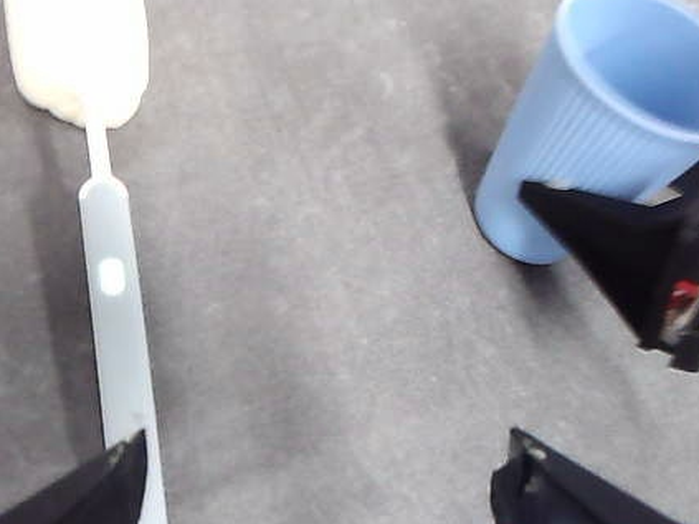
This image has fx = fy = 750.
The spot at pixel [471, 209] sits 38.7 cm from the camera.
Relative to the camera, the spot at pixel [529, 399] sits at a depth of 34.8 cm.
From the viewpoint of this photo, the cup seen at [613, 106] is 28.2 cm away.
